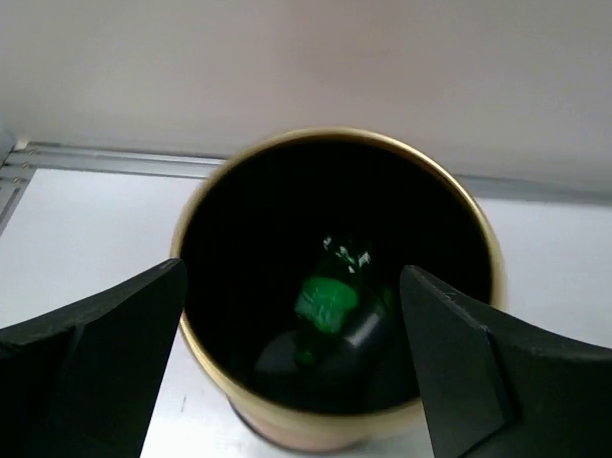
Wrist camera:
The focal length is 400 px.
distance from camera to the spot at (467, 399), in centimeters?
Around 8.7 centimeters.
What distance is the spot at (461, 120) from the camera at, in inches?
Looks like 21.6 inches.
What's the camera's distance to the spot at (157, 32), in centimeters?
Depth: 47.2 centimeters.
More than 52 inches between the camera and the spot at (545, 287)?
no
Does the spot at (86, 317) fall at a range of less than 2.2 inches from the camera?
no
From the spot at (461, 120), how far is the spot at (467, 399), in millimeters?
About 532 millimeters apart.
